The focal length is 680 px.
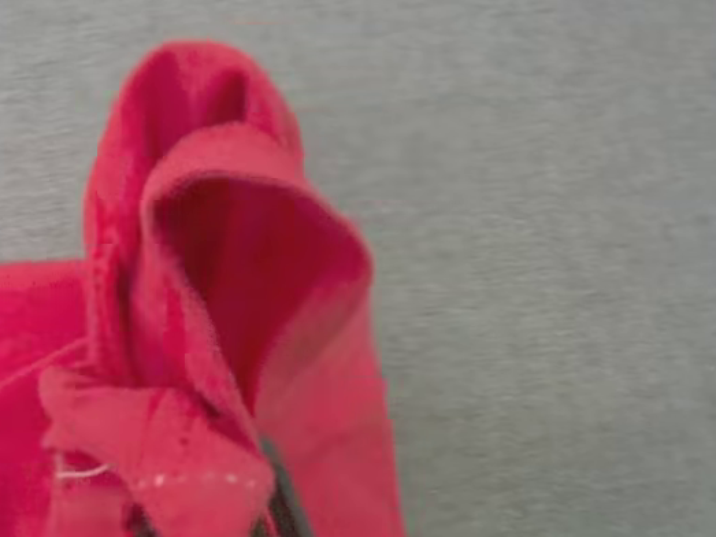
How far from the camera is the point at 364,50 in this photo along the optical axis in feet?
0.705

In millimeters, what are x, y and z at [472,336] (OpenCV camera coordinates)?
(30, 19, 194)

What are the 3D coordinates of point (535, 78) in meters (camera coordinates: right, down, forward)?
(0.051, -0.055, 0.222)

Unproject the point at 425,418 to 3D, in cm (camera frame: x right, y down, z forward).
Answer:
(1.7, 4.0, 18.4)

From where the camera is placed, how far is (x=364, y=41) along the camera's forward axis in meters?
0.215

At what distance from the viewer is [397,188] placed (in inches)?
8.01

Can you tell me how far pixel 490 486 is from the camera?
183mm

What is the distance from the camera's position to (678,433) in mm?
196

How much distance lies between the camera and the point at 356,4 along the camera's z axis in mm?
218

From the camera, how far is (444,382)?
18.8cm

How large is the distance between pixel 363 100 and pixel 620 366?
0.339 ft

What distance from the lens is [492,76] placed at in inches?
8.68

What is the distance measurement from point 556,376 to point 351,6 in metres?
0.124

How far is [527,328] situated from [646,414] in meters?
0.038

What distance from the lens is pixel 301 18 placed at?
21.2 centimetres
